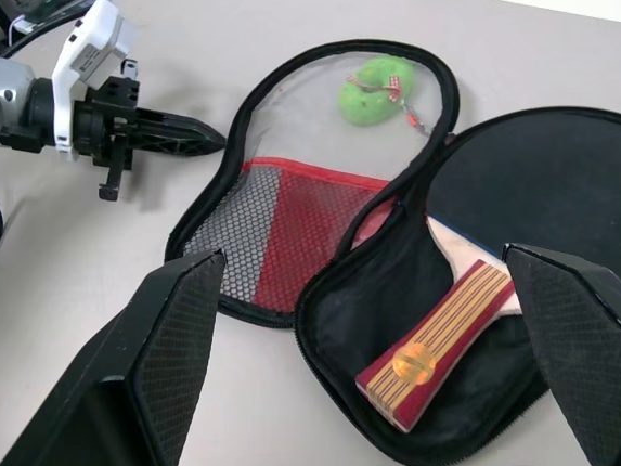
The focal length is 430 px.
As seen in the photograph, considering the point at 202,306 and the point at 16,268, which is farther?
the point at 16,268

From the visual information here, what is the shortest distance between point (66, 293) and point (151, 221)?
0.076 metres

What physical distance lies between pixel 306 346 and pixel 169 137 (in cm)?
21.6

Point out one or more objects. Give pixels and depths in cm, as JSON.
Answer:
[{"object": "green pompom", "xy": [375, 77], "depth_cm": 37.5}, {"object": "table tennis paddle", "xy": [561, 191], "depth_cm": 26.9}, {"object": "case", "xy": [270, 231], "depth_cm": 29.4}]

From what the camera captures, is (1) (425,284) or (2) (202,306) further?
(1) (425,284)

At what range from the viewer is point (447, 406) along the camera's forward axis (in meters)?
0.213

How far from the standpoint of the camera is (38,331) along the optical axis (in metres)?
0.291

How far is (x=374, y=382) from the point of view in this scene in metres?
0.218

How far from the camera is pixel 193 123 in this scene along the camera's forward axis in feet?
1.177

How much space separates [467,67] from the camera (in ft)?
1.200

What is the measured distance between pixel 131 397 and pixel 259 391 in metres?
0.187

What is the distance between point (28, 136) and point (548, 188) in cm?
36.5

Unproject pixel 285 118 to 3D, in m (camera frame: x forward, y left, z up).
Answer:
(0.368, 0.021, 0.099)

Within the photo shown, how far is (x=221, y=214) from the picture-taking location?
31.1cm

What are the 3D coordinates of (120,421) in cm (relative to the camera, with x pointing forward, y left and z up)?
(6.4, 2.8, -2.8)

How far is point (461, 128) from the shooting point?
1.064ft

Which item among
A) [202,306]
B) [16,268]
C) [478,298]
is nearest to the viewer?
[202,306]

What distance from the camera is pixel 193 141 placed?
0.358 metres
